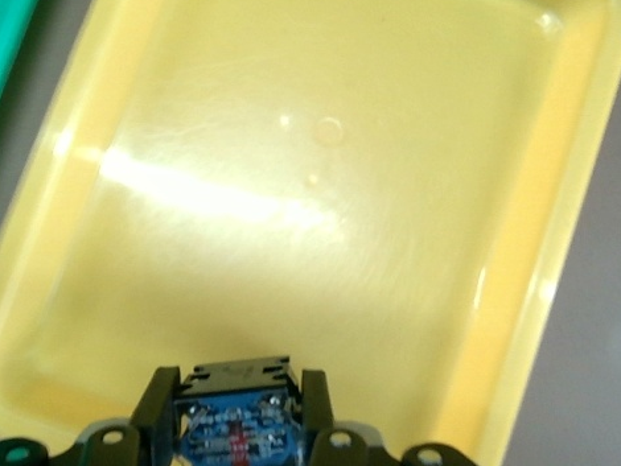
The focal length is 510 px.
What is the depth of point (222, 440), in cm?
13.7
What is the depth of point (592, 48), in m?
0.272
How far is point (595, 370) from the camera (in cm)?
28.7
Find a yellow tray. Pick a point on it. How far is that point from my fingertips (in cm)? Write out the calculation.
Where the fingertips would meet: pixel (243, 400), depth ~ 16.4 cm
Yellow tray: pixel (319, 143), depth ~ 28.0 cm
Ahead = object depth - fingertip depth = 28.0 - 16.4 = 11.6 cm
Right of the fingertips ~ 3.4 cm
Down from the fingertips ~ -9.9 cm
Straight-line distance = sqrt(ahead**2 + right**2 + down**2) = sqrt(11.6**2 + 3.4**2 + (-9.9)**2) = 15.6 cm
